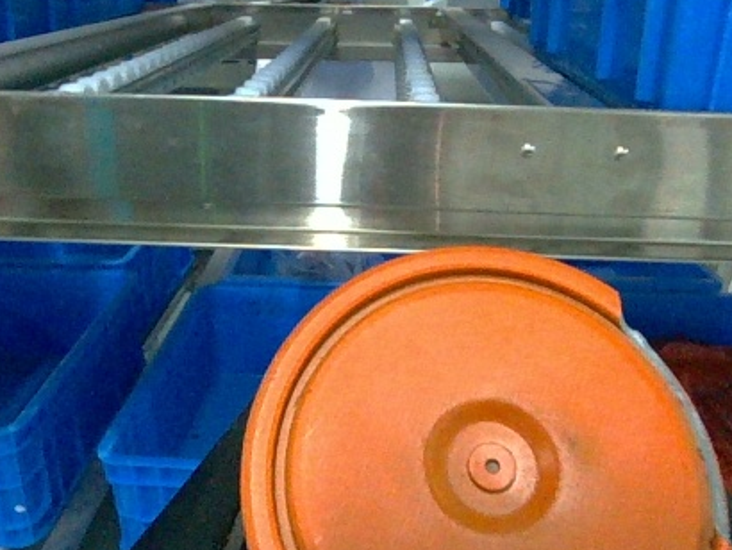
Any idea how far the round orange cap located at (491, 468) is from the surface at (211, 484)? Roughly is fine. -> around 3 centimetres
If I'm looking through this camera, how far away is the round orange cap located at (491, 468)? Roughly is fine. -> around 7 centimetres
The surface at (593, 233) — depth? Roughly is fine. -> around 46 centimetres
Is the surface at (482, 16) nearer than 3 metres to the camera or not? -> yes
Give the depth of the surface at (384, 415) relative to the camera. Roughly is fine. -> around 7 centimetres
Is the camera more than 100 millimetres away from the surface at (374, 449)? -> no
